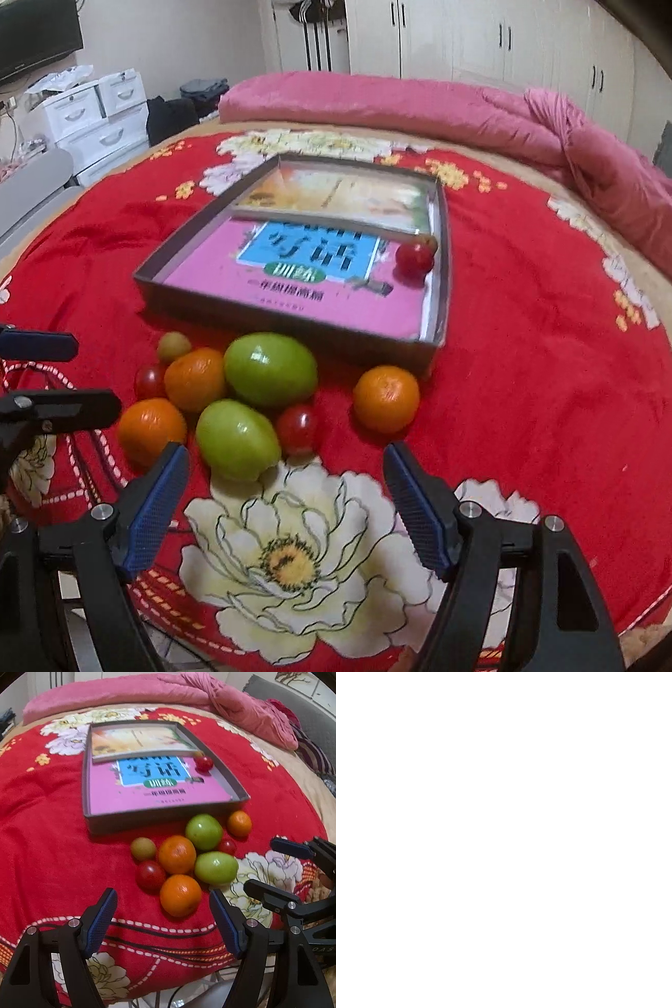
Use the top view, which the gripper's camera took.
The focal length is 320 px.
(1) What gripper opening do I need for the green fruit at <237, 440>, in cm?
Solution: 4.0 cm
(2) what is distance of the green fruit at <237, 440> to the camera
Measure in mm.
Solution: 152 mm
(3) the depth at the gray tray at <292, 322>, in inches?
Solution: 7.3 in
